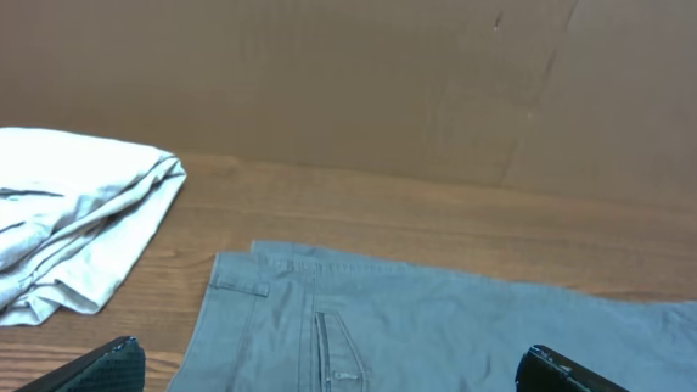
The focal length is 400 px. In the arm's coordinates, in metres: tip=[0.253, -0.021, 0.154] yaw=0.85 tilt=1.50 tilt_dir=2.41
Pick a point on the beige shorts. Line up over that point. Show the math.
Beige shorts: pixel (43, 244)
Where the gripper would land: below the picture
Error right in the picture ≈ -0.211 m
Error up in the picture ≈ 0.192 m
Picture right, in the arm's axes = (cos(yaw), sin(yaw)) = (cos(0.85), sin(0.85)) = (0.660, 0.751)
Picture up, in the arm's axes = (-sin(yaw), cos(yaw)) = (-0.751, 0.660)
Move = error right × picture right + error up × picture up = -0.211 × (0.660, 0.751) + 0.192 × (-0.751, 0.660) = (-0.283, -0.032) m
Goal = tip + move = (0.253, -0.021) + (-0.283, -0.032) = (-0.030, -0.053) m
Distance to move = √((-0.283)² + (-0.032)²) = 0.285 m
Lined up already (within 0.02 m)? 0.285 ≥ 0.02, so no
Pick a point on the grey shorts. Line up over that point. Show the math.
Grey shorts: pixel (432, 353)
Where the gripper would land: below the picture
Error right in the picture ≈ 0.108 m
Error up in the picture ≈ 0.159 m
Picture right, in the arm's axes = (cos(yaw), sin(yaw)) = (cos(0.85), sin(0.85)) = (0.660, 0.751)
Picture up, in the arm's axes = (-sin(yaw), cos(yaw)) = (-0.751, 0.660)
Move = error right × picture right + error up × picture up = 0.108 × (0.660, 0.751) + 0.159 × (-0.751, 0.660) = (-0.048, 0.186) m
Goal = tip + move = (0.253, -0.021) + (-0.048, 0.186) = (0.205, 0.165) m
Distance to move = √((-0.048)² + 0.186²) = 0.192 m
Lined up already (within 0.02 m)? 0.192 ≥ 0.02, so no
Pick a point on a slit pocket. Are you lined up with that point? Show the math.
Slit pocket: pixel (336, 353)
Where the gripper would land: below the picture
Error right in the picture ≈ 0.029 m
Error up in the picture ≈ 0.148 m
Picture right, in the arm's axes = (cos(yaw), sin(yaw)) = (cos(0.85), sin(0.85)) = (0.660, 0.751)
Picture up, in the arm's axes = (-sin(yaw), cos(yaw)) = (-0.751, 0.660)
Move = error right × picture right + error up × picture up = 0.029 × (0.660, 0.751) + 0.148 × (-0.751, 0.660) = (-0.092, 0.119) m
Goal = tip + move = (0.253, -0.021) + (-0.092, 0.119) = (0.161, 0.098) m
Distance to move = √((-0.092)² + 0.119²) = 0.150 m
Lined up (within 0.02 m)? 0.150 ≥ 0.02, so no
